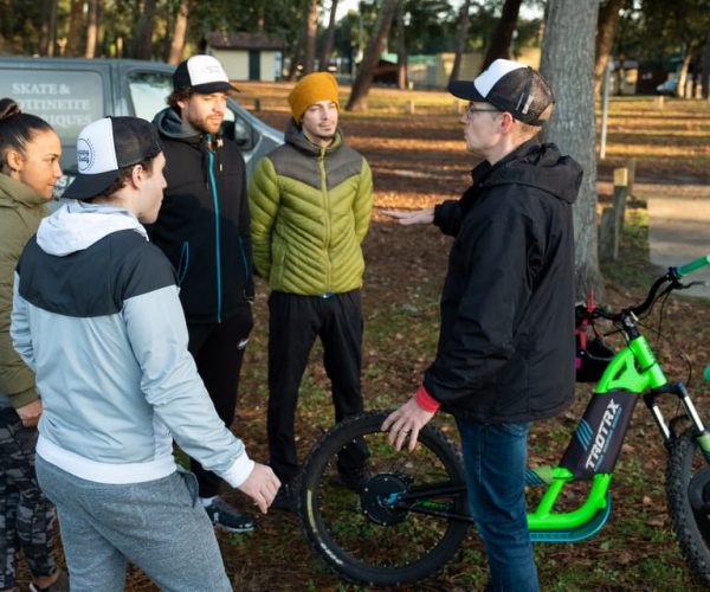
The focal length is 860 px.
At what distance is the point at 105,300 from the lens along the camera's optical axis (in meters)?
2.20

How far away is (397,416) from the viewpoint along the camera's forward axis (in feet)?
9.73

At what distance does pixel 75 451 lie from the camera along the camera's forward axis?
2.38 m

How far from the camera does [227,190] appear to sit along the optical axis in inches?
158

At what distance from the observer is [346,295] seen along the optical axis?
14.0 feet

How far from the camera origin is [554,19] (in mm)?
7477

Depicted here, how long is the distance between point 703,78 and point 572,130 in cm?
4370

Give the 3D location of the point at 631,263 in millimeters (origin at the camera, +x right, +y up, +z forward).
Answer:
(3081, 363, 9609)

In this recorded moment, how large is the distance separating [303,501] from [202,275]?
111 centimetres

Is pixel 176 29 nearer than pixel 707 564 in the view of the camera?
No

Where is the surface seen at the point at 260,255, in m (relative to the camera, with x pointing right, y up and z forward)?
(-0.48, 0.21, 4.35)

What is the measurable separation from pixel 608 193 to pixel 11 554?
1267cm

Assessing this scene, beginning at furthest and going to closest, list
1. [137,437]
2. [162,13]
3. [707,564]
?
[162,13] → [707,564] → [137,437]

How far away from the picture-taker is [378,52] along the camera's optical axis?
1204 inches

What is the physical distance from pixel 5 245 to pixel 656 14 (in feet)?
102

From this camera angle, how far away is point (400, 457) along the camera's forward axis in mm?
4438

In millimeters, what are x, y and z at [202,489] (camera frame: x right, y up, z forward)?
(-758, -965, 4297)

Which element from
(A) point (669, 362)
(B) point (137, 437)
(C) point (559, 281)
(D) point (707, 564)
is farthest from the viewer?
(A) point (669, 362)

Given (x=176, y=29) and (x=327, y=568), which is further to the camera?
(x=176, y=29)

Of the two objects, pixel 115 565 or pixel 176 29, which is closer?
pixel 115 565

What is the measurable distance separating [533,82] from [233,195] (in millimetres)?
1707

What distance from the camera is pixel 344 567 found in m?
3.75

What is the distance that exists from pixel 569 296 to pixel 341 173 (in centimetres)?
162
